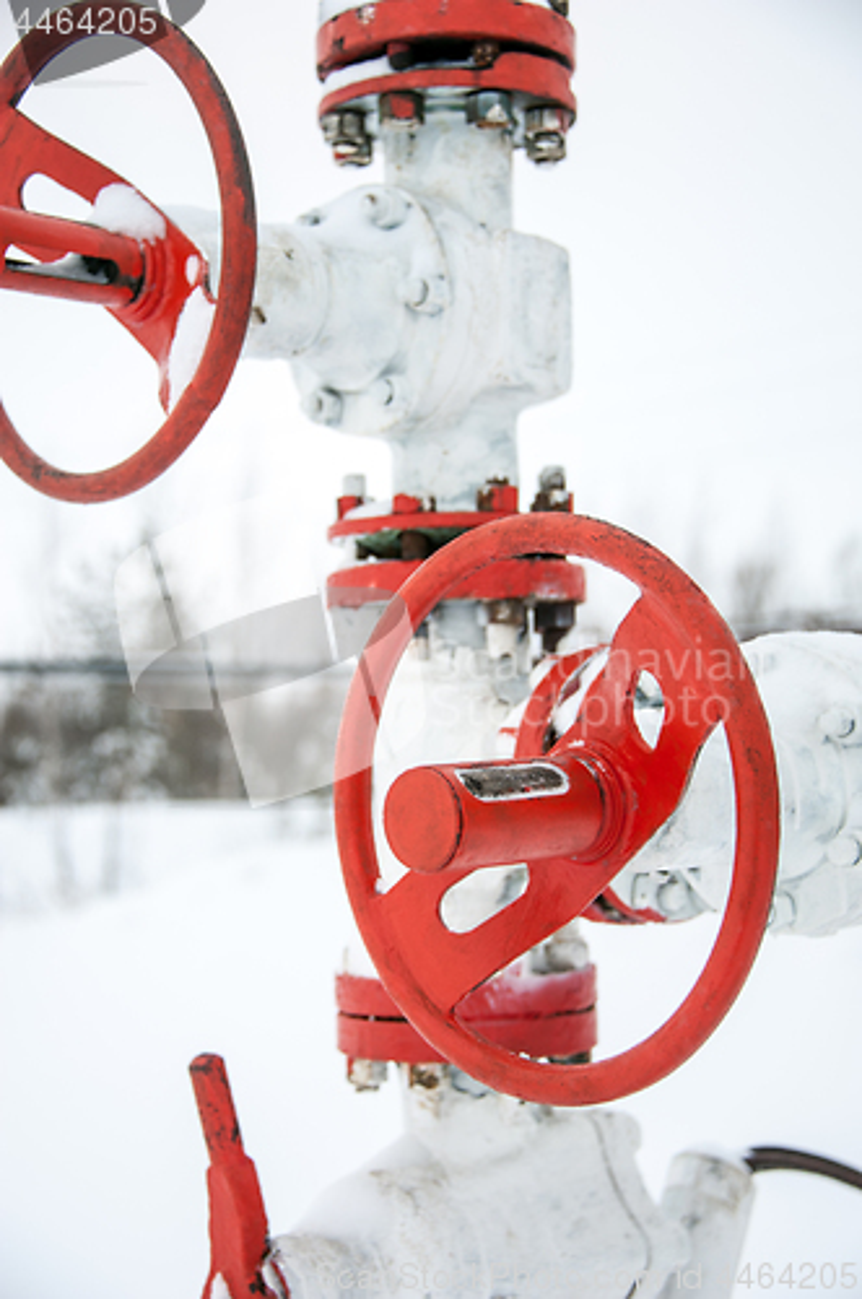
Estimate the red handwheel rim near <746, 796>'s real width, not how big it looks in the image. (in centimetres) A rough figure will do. 38 centimetres
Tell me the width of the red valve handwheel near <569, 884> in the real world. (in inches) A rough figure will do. 15 inches
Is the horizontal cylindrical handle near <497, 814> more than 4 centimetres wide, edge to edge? yes
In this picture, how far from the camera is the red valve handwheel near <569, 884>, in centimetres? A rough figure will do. 139 centimetres
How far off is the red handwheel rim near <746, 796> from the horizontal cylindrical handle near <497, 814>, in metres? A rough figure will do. 0.16 metres
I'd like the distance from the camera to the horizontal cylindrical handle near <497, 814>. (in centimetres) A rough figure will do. 128 centimetres
